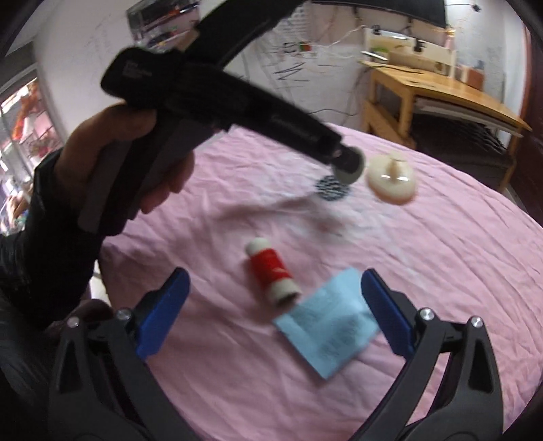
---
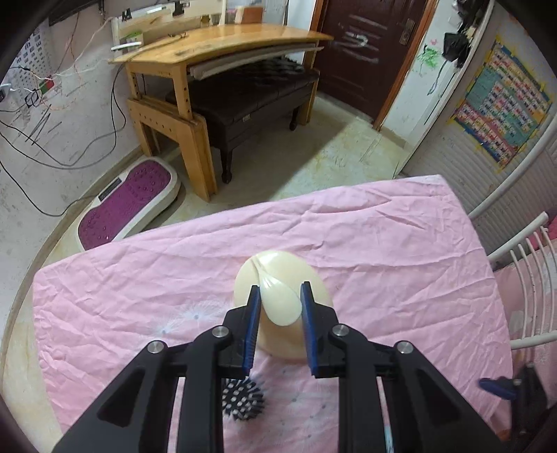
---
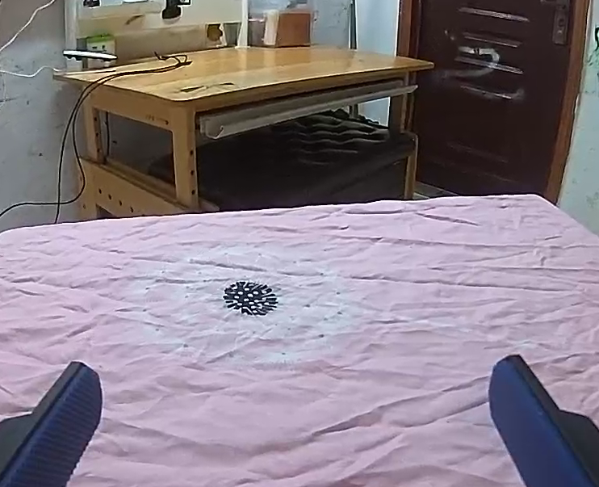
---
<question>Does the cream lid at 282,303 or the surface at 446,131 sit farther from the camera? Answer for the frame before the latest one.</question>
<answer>That would be the surface at 446,131.</answer>
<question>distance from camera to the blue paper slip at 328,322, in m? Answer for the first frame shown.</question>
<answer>Somewhere near 0.118 metres.</answer>
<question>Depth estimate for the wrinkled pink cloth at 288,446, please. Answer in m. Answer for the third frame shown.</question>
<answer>Estimated at 0.227 metres.</answer>
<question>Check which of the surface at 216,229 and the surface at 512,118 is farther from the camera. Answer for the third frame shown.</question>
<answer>The surface at 512,118 is further.</answer>
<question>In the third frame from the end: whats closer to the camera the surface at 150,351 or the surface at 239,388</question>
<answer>The surface at 150,351 sits closer.</answer>
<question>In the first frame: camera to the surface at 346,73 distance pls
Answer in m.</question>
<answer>1.073 metres or so.</answer>
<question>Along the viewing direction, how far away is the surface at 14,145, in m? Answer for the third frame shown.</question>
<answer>Its depth is about 1.285 metres.</answer>
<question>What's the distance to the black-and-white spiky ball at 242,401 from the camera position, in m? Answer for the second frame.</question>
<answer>I'd say 0.114 metres.</answer>
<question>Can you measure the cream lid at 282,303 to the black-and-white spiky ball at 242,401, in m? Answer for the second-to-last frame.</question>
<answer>Approximately 0.078 metres.</answer>
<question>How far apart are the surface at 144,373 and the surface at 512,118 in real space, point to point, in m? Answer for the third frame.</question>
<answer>Straight line: 2.128 metres.</answer>
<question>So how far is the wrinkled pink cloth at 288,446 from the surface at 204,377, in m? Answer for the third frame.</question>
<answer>roughly 0.067 metres</answer>
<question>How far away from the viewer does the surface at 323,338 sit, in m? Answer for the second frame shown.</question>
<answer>The camera is 0.078 metres from the surface at 323,338.</answer>
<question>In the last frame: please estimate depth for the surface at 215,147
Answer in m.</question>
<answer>I'd say 1.466 metres.</answer>
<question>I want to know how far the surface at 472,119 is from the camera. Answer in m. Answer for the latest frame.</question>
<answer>It's about 2.158 metres away.</answer>
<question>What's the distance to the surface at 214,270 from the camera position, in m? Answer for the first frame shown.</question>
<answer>Somewhere near 0.166 metres.</answer>
